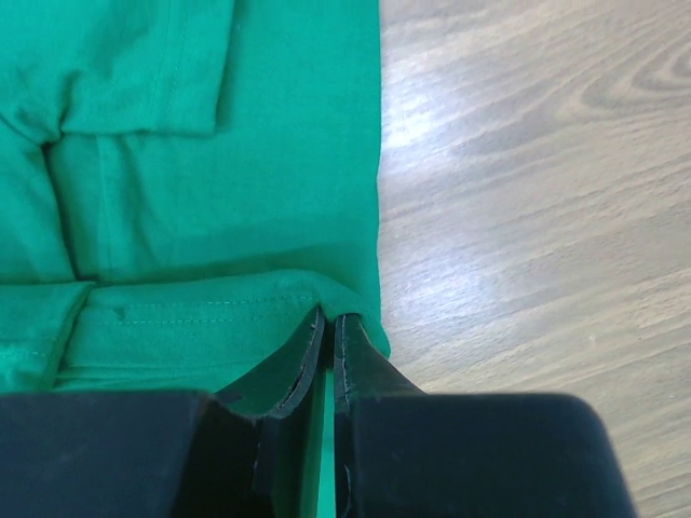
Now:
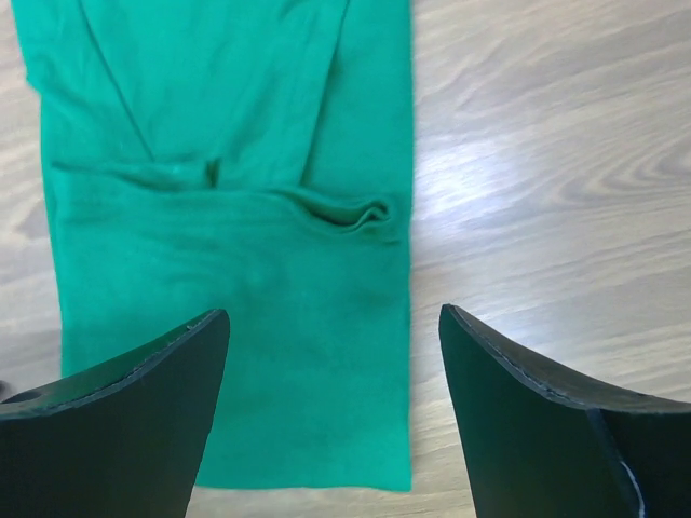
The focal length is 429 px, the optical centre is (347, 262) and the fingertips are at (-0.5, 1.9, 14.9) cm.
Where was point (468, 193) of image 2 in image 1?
[462, 104]
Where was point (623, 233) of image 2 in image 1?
[658, 149]
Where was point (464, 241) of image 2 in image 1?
[459, 172]
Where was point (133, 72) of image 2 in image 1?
out of view
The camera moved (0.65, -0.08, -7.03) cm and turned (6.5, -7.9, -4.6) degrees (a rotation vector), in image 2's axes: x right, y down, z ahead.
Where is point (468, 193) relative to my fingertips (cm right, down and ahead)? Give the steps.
In image 1: (462, 104)
Lens distortion: small
Corrected for the turn = (462, 104) rotated by (-6.5, 7.9, 4.6) degrees = (534, 163)
Shift in x = 534 - 468 = 66 px
Pixels from centre = 534 - 347 = 187 px
Depth = (focal length * move right - pixels from centre * move ahead) / shift = (429 * 0.65 - 187 * (-7.03)) / 66 = (278.85 - (-1314.61)) / 66 = 1593.46 / 66 = 24.1 cm
Right of the camera = (x - centre x) * depth / focal length = (468 - 347) * 24.1 / 429 = 6.8 cm
Down from the camera = (y - centre y) * depth / focal length = (193 - 262) * 24.1 / 429 = -3.9 cm
Offset = (right, down, depth) - fingertips = (6.8, -3.9, 24.1) - (-0.5, 1.9, 14.9) = (7.3, -5.8, 9.2) cm
Is that point where the fingertips would close? no
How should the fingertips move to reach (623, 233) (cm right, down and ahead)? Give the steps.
In image 1: (658, 149)
Lens distortion: small
Corrected for the turn = (658, 149) rotated by (-6.5, 7.9, 4.6) degrees = (758, 219)
Shift in x = 758 - 623 = 135 px
Pixels from centre = 758 - 347 = 411 px
Depth = (focal length * move right - pixels from centre * move ahead) / shift = (429 * 0.65 - 411 * (-7.03)) / 135 = (278.85 - (-2889.33)) / 135 = 3168.18 / 135 = 23.5 cm
Right of the camera: about 15.3 cm
Down from the camera: about -1.6 cm
Offset = (right, down, depth) - fingertips = (15.3, -1.6, 23.5) - (-0.5, 1.9, 14.9) = (15.8, -3.5, 8.6) cm
Is that point where the fingertips would close? no
